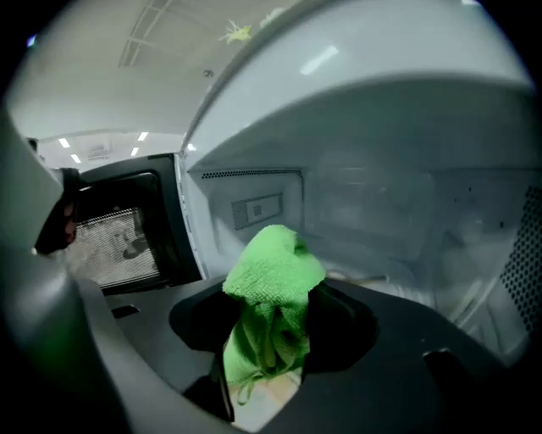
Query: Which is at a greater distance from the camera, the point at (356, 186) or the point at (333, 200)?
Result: Probably the point at (333, 200).
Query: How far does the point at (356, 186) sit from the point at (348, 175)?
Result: Roughly 3.1 cm.
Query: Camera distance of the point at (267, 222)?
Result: Estimated at 29.0 cm.
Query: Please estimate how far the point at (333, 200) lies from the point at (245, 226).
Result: It comes to 21.4 cm.
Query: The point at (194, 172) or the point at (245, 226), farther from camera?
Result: The point at (245, 226).
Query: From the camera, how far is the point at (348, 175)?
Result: It's about 25.4 cm away.
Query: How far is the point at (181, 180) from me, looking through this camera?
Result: Roughly 14.2 cm.
